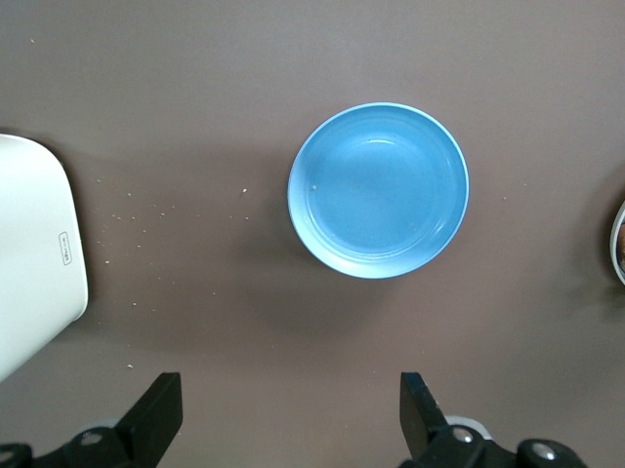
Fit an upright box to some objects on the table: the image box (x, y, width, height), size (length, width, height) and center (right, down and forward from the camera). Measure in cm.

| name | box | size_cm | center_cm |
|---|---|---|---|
| blue plate | [288, 103, 181, 176] | [19.3, 19.2, 2.3] | [7.4, -4.5, 43.0] |

